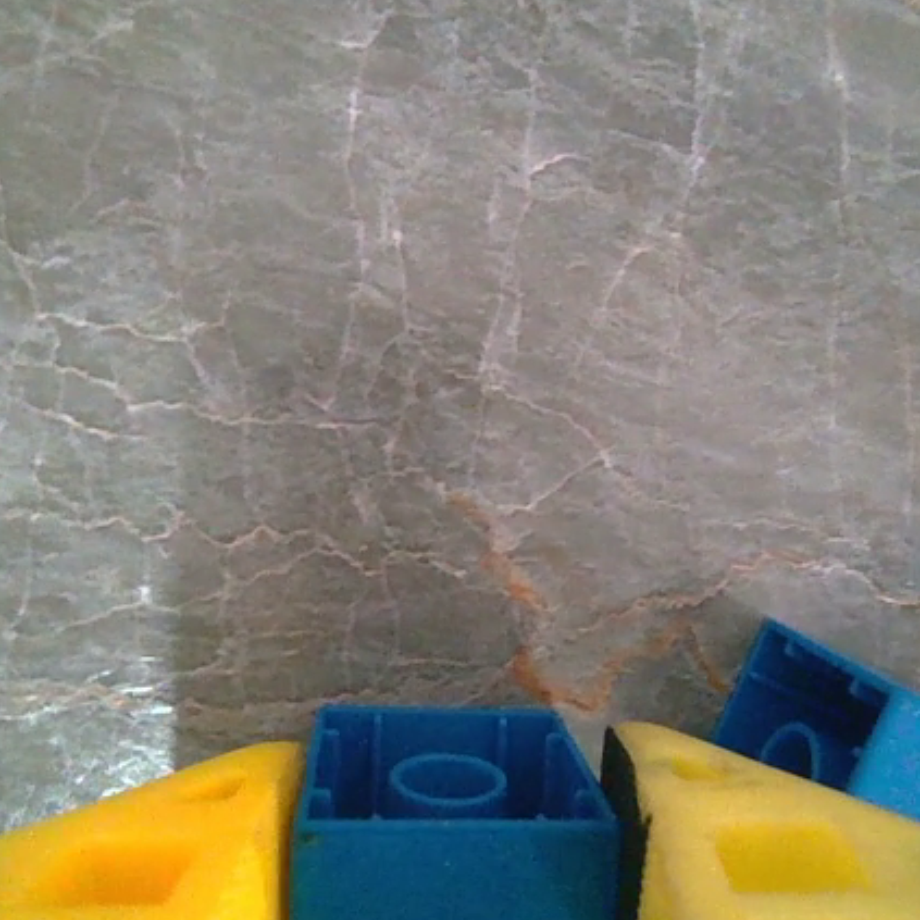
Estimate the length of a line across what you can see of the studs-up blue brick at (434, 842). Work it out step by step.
Physical size ≈ 3.0 cm
Opposite edges: (294, 842), (616, 842)
Size in pixels = 616 - 294 = 322 px
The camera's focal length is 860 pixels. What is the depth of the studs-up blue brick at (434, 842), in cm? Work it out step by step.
Distance from the camera = focal length · physical size / size in pixels = 860 · 3.0 / 322 = 8.0 cm
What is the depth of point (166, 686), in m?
0.108
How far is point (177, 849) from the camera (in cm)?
7.1
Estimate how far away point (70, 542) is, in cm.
10.5
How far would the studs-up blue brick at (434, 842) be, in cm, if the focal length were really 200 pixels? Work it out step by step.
Distance from the camera = focal length · physical size / size in pixels = 200 · 3.0 / 322 = 1.9 cm
